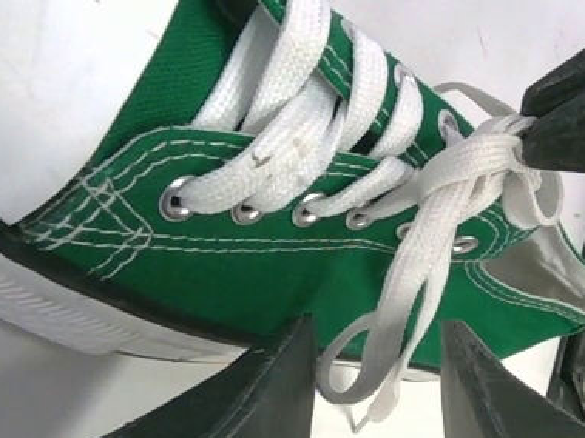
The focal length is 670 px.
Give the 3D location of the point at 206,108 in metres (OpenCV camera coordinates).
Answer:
(-0.016, -0.021, 0.134)

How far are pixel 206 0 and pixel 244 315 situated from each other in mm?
70

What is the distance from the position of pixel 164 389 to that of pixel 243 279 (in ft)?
0.131

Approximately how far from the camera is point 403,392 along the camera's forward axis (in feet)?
0.862

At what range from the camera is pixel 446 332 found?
12.8cm

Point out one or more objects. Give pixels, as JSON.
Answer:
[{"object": "laces", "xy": [417, 239]}]

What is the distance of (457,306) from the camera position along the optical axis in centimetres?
19.4

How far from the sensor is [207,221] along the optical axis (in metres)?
0.140

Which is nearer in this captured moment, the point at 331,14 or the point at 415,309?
the point at 331,14

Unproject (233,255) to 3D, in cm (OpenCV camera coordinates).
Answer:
(-1.2, 0.8, 14.9)

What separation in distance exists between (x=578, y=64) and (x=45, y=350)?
5.26 inches

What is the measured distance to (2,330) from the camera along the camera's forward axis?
142 millimetres

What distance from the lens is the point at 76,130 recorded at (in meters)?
0.118

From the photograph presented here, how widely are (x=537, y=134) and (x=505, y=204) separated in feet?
0.082

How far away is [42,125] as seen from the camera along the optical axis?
0.374ft

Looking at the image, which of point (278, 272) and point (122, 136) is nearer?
point (122, 136)

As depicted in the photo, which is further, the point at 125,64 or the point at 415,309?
the point at 415,309

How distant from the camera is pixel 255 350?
119mm
